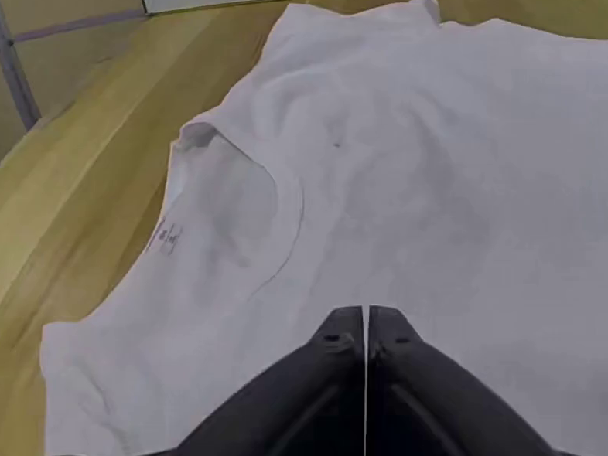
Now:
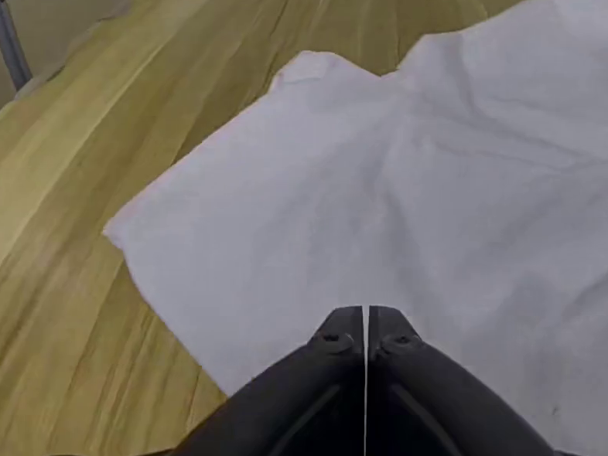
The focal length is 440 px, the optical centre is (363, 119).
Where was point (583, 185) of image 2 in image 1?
[493, 165]
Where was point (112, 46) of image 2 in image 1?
[115, 82]
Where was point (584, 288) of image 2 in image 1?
[484, 241]
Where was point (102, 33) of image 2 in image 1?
[106, 71]
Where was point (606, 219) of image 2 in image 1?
[509, 190]
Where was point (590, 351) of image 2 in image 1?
[485, 287]
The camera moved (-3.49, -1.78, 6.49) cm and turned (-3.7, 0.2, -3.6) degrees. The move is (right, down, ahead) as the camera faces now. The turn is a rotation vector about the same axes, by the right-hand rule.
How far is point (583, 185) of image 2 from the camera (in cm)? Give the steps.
In image 1: (493, 165)
Lens distortion: too large to triangulate
Depth by eye ≈ 21.4 cm
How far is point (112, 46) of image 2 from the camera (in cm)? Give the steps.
In image 1: (115, 82)
Lens distortion: too large to triangulate
Depth by eye ≈ 39.5 cm
